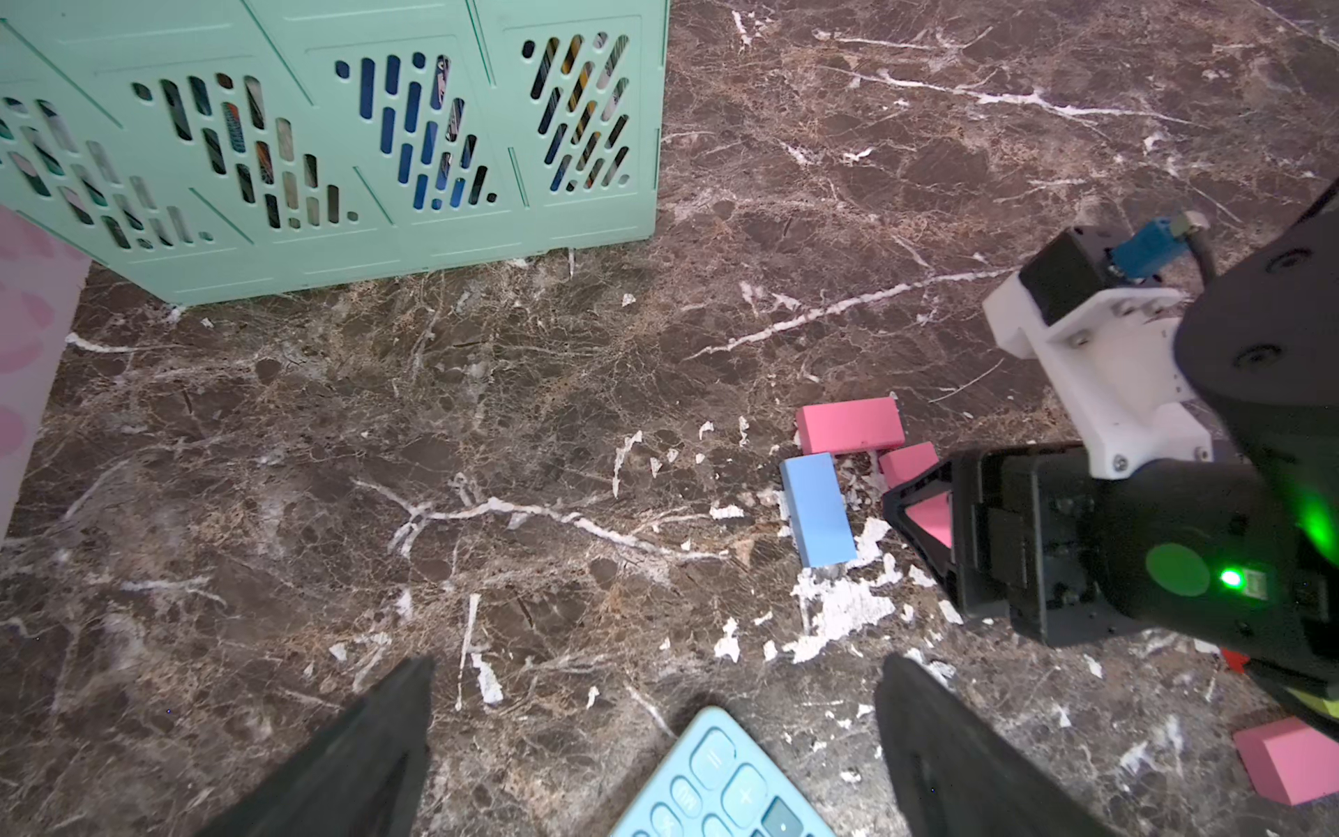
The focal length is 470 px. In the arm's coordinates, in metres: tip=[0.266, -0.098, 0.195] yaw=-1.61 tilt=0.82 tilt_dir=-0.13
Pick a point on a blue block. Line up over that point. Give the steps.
Blue block: at (825, 542)
Where the gripper would land: (627, 631)
Error right in the picture ≈ 0.112 m
Error up in the picture ≈ 0.043 m
Picture right, in the arm's axes = (cos(yaw), sin(yaw)) = (cos(-1.61), sin(-1.61)) = (-0.039, -0.999)
Picture up, in the arm's axes = (-sin(yaw), cos(yaw)) = (0.999, -0.039)
Move = error right × picture right + error up × picture up = 0.112 × (-0.039, -0.999) + 0.043 × (0.999, -0.039) = (0.039, -0.114) m
Goal = tip + move = (0.266, -0.098) + (0.039, -0.114) = (0.305, -0.212) m
Distance to move = √(0.039² + (-0.114)²) = 0.120 m
Lined up already (within 0.02 m)? 0.120 ≥ 0.02, so no
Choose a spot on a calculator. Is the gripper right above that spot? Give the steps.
Calculator: at (718, 792)
Where the gripper would land: (627, 631)
Error right in the picture ≈ 0.046 m
Error up in the picture ≈ -0.068 m
Picture right, in the arm's axes = (cos(yaw), sin(yaw)) = (cos(-1.61), sin(-1.61)) = (-0.039, -0.999)
Picture up, in the arm's axes = (-sin(yaw), cos(yaw)) = (0.999, -0.039)
Move = error right × picture right + error up × picture up = 0.046 × (-0.039, -0.999) + (-0.068) × (0.999, -0.039) = (-0.070, -0.043) m
Goal = tip + move = (0.266, -0.098) + (-0.070, -0.043) = (0.196, -0.141) m
Distance to move = √((-0.070)² + (-0.043)²) = 0.082 m
Lined up (within 0.02 m)? 0.082 ≥ 0.02, so no
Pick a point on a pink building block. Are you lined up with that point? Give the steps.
Pink building block: at (899, 466)
Where the gripper would land: (627, 631)
Error right in the picture ≈ 0.164 m
Error up in the picture ≈ 0.085 m
Picture right, in the arm's axes = (cos(yaw), sin(yaw)) = (cos(-1.61), sin(-1.61)) = (-0.039, -0.999)
Picture up, in the arm's axes = (-sin(yaw), cos(yaw)) = (0.999, -0.039)
Move = error right × picture right + error up × picture up = 0.164 × (-0.039, -0.999) + 0.085 × (0.999, -0.039) = (0.079, -0.167) m
Goal = tip + move = (0.266, -0.098) + (0.079, -0.167) = (0.345, -0.265) m
Distance to move = √(0.079² + (-0.167)²) = 0.185 m
Lined up (within 0.02 m)? 0.185 ≥ 0.02, so no
